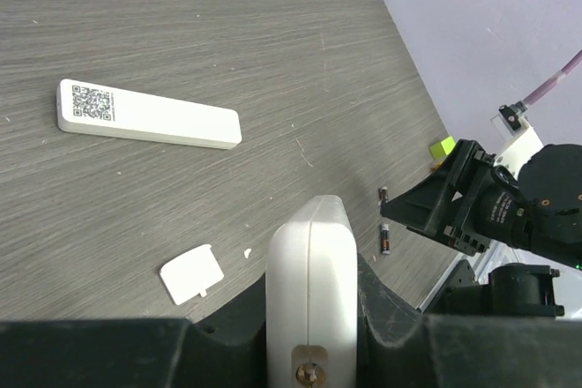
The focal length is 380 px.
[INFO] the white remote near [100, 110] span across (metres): 0.038
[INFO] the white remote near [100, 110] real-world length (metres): 0.148
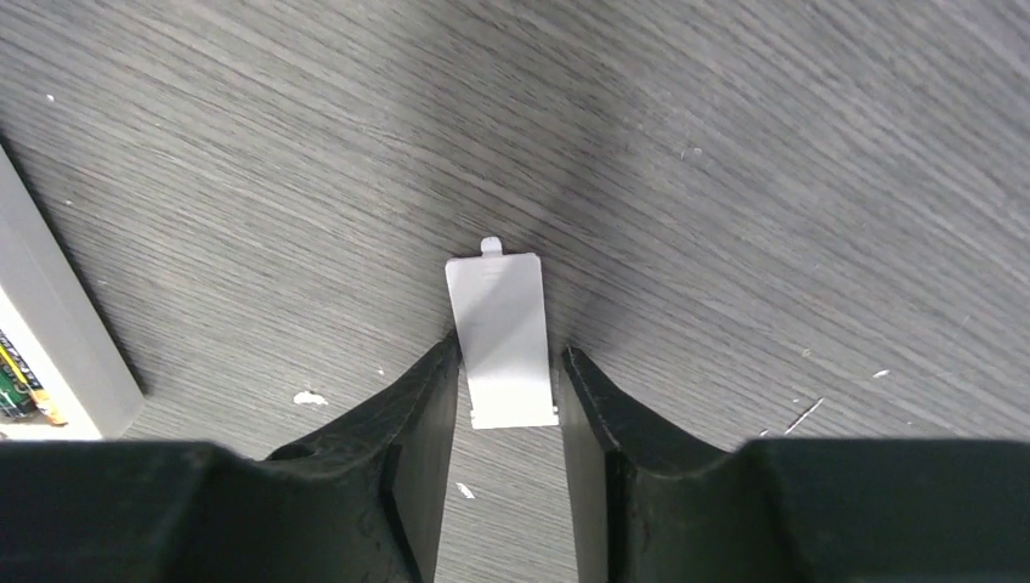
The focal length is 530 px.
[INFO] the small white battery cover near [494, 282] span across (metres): 0.024
